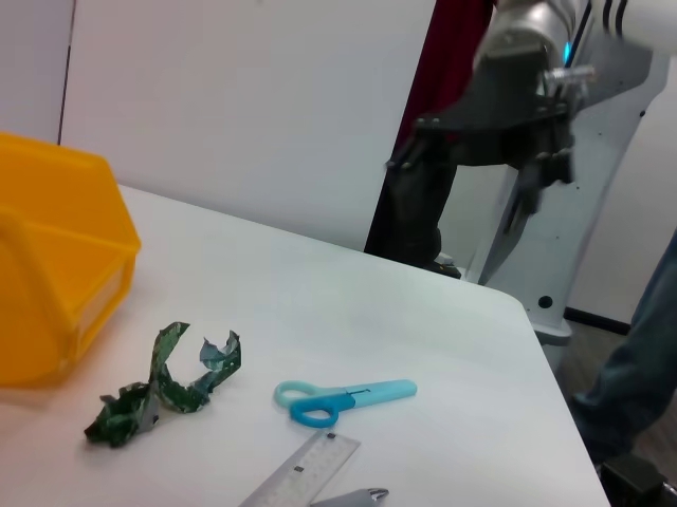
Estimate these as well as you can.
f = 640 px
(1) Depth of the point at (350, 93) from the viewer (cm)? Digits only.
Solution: 75.6
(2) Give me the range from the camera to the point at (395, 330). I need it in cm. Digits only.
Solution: 60.8
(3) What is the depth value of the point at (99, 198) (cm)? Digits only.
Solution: 46.7
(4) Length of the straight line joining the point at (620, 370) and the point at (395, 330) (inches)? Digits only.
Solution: 37.8
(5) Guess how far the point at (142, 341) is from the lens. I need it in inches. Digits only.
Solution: 18.9
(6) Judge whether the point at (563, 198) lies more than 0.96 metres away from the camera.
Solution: yes
